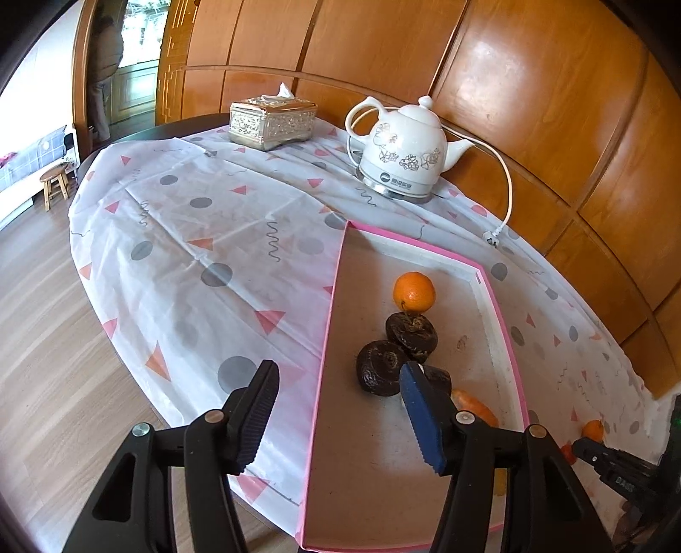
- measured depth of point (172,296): 19.8 cm
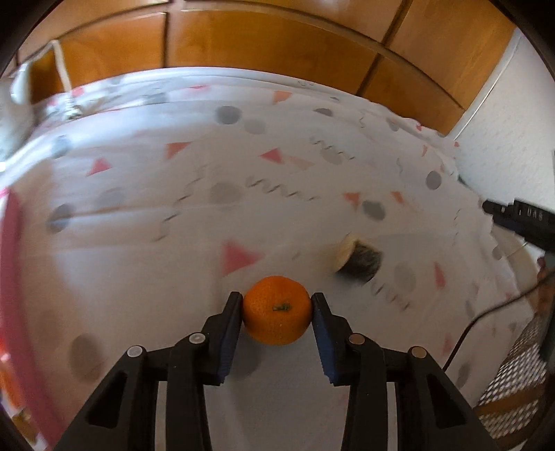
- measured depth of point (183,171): 17.2 cm
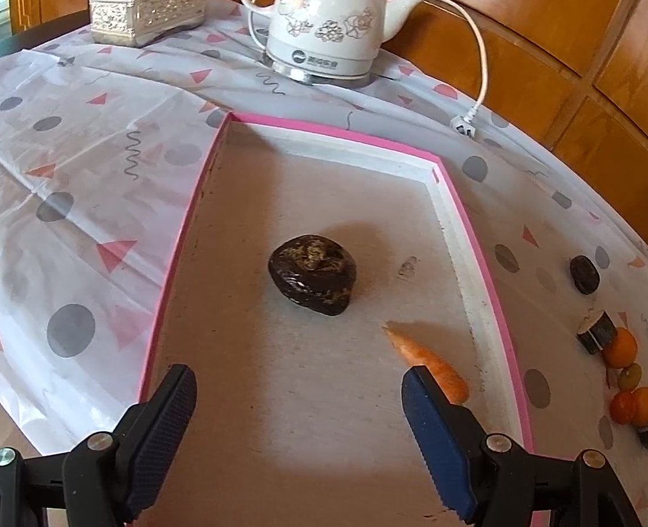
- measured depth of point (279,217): 23.9 cm
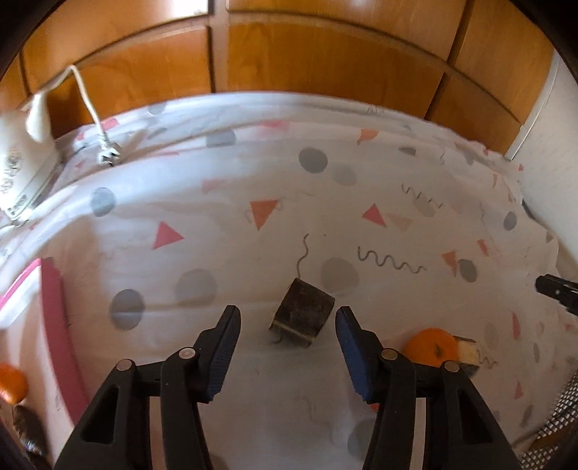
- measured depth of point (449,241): 19.5 cm
